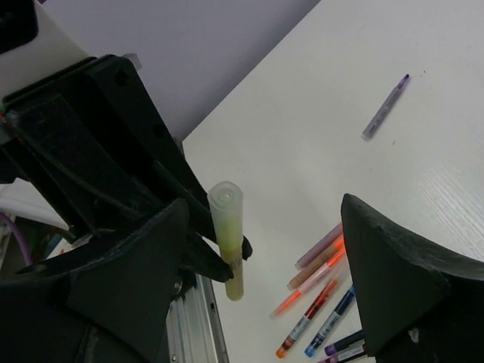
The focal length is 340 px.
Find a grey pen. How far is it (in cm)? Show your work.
Location: (379, 116)
Edge pixels: (364, 139), (408, 75)
Apparent size = √((408 − 364)² + (139 − 75)²) = 78 px
Actual size ≈ 10.3 cm
Distance from the camera = focal length × actual size ÷ apparent size = 340 × 10.3 ÷ 78 = 44.9 cm
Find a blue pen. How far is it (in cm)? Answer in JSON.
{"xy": [328, 326], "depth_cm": 36.5}
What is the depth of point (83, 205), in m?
0.18
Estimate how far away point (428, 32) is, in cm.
46.3
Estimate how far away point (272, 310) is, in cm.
42.3
